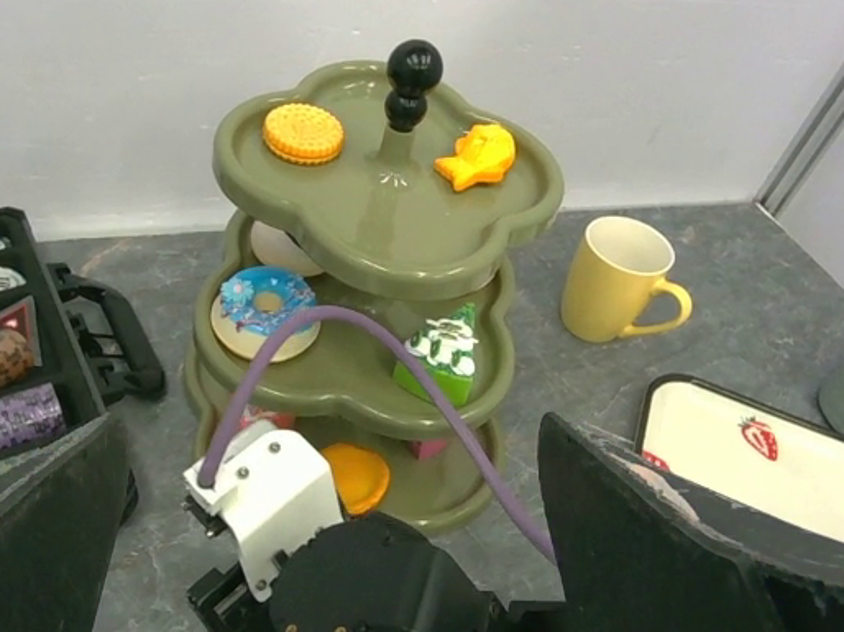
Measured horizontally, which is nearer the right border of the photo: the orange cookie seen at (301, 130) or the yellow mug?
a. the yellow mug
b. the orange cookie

a

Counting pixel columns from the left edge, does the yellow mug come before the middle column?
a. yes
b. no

b

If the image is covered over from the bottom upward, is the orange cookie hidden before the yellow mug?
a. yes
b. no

b

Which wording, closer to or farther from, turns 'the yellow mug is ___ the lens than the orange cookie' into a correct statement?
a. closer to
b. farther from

b

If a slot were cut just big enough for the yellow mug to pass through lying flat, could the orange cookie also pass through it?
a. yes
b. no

a

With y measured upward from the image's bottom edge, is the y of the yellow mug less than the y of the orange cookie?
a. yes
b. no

a

